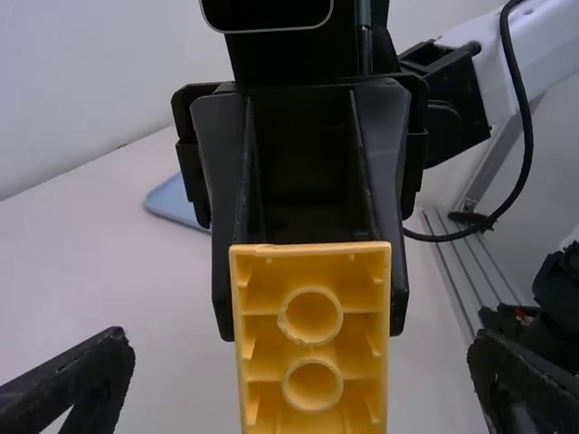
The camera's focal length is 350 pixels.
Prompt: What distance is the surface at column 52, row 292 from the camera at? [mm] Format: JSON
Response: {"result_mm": 368}

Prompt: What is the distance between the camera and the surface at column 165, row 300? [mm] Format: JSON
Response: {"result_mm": 405}

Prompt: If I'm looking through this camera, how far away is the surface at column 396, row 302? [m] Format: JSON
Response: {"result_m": 0.076}

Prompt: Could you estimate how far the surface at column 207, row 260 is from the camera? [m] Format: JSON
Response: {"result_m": 0.490}

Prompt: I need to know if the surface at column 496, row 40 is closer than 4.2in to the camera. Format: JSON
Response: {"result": false}

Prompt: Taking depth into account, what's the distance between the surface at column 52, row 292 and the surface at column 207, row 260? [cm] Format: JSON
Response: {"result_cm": 18.2}

